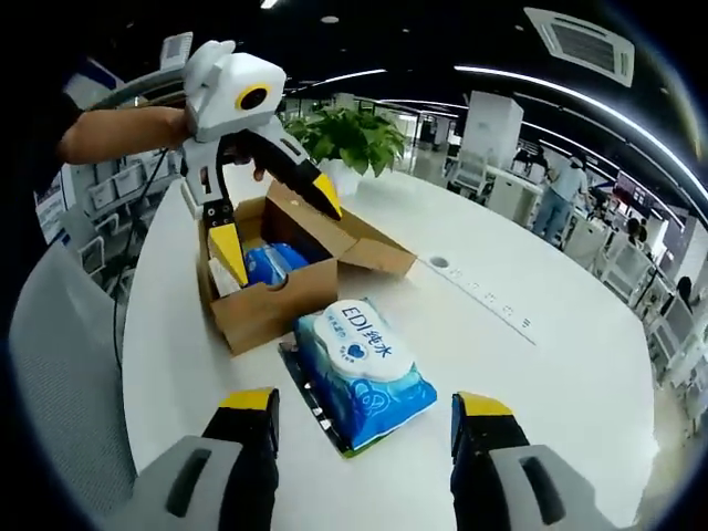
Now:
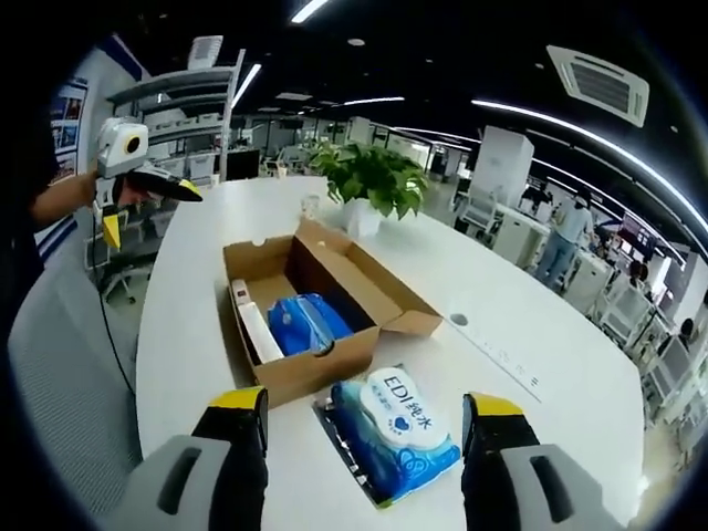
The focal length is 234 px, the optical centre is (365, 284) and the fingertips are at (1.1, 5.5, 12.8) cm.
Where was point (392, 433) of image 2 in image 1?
[343, 360]
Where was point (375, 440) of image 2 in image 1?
[330, 373]
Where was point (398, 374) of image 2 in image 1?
[359, 305]
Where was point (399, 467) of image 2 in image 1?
[355, 401]
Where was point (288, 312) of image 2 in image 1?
[254, 260]
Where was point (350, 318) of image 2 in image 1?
[312, 258]
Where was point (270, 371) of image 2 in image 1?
[226, 307]
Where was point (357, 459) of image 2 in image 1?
[321, 401]
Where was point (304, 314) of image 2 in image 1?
[269, 259]
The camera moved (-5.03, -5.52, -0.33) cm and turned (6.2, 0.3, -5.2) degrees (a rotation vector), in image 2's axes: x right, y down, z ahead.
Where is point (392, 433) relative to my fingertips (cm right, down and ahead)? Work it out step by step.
Same point in image 1: (343, 360)
Lens distortion: too large to triangulate
Estimated depth ~ 18.4 cm
Right of the camera ~ 2.5 cm
Down from the camera ~ 13.7 cm
Offset = (right, down, depth) - fingertips = (2.5, 13.7, 18.4) - (1.1, 5.5, 12.8) = (1.4, 8.2, 5.6) cm
If I closed now, would that point be between the fingertips? no
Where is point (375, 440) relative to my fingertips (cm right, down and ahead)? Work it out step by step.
Same point in image 1: (330, 373)
Lens distortion: too large to triangulate
Estimated depth ~ 18.9 cm
Right of the camera ~ 1.0 cm
Down from the camera ~ 15.1 cm
Offset = (right, down, depth) - fingertips = (1.0, 15.1, 18.9) - (1.1, 5.5, 12.8) = (-0.1, 9.6, 6.1) cm
If I closed now, would that point be between the fingertips? no
